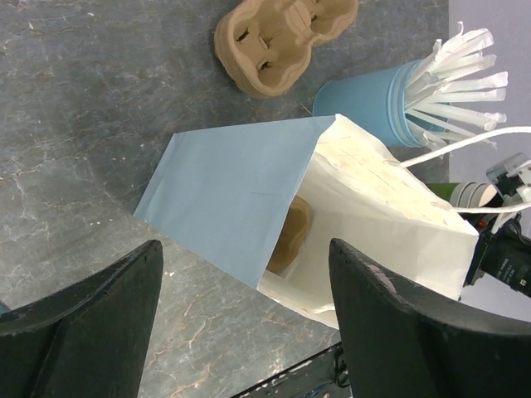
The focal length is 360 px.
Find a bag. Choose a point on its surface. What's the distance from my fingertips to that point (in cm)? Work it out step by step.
Where the fingertips would meet: at (244, 245), depth ≈ 14.9 cm
Bag: at (234, 170), depth ≈ 27.4 cm
Forward = object depth - fingertip depth = 27.4 - 14.9 = 12.5 cm
Right of the fingertips ≈ -0.9 cm
Down from the fingertips ≈ -4.1 cm
Distance = √(forward² + right² + down²) = √(12.5² + (-0.9)² + (-4.1)²) = 13.2 cm
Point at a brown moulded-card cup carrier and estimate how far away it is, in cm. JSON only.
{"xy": [268, 33], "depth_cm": 44.4}
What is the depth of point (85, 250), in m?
0.397
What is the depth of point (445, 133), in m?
0.457
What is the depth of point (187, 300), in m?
0.468
